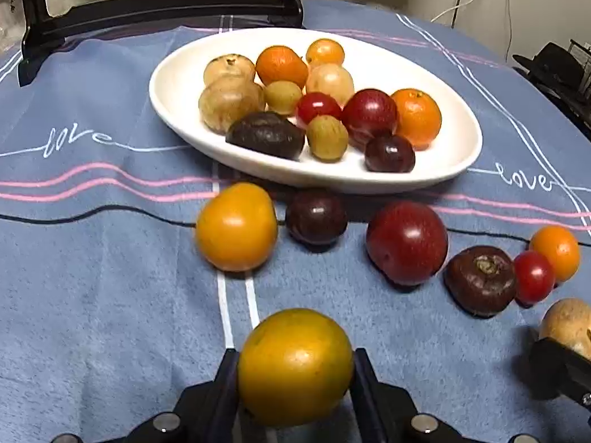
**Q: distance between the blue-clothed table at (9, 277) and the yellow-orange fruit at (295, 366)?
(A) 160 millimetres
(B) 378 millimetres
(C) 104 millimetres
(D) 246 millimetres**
A

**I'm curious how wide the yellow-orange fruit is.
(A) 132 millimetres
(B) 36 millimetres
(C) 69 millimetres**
B

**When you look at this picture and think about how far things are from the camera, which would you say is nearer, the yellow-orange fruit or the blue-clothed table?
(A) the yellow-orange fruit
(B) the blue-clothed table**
A

